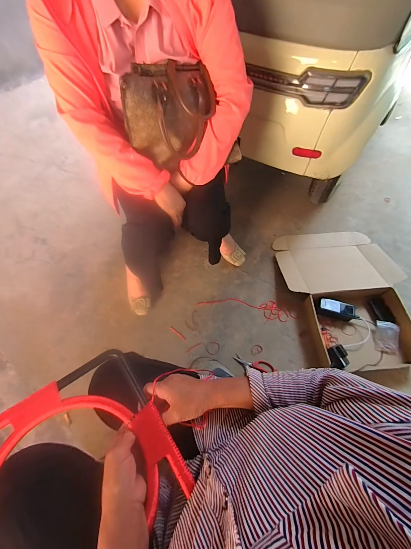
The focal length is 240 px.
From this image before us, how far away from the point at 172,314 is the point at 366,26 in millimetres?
1022

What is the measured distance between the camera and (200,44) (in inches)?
21.32

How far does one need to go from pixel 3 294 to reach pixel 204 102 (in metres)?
1.070

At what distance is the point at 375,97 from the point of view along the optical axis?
75.0 cm

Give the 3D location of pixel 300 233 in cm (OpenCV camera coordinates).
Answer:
(42.9, -18.8, 109.4)

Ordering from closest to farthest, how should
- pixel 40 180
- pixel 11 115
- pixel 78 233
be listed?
pixel 78 233
pixel 40 180
pixel 11 115

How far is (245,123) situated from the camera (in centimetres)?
91.4

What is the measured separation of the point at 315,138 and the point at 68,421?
1.254 m

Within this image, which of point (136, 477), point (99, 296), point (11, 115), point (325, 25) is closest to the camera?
point (136, 477)

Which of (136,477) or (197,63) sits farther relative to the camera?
(197,63)

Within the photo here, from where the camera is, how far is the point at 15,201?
1.280 metres

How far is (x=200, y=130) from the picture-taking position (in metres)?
0.606

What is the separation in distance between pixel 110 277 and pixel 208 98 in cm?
78.2

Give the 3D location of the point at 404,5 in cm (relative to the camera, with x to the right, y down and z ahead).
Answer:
(48.9, -66.0, 59.1)

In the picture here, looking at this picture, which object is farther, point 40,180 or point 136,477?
point 40,180

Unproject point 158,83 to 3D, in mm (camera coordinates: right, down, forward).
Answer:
(-102, -416, 524)

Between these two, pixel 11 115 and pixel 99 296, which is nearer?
pixel 99 296

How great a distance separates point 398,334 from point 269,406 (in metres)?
0.698

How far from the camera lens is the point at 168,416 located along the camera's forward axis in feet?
1.376

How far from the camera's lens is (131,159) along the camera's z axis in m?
0.579

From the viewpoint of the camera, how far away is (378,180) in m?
1.236

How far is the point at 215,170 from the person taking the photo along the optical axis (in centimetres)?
64.5

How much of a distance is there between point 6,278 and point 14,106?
136.6 cm
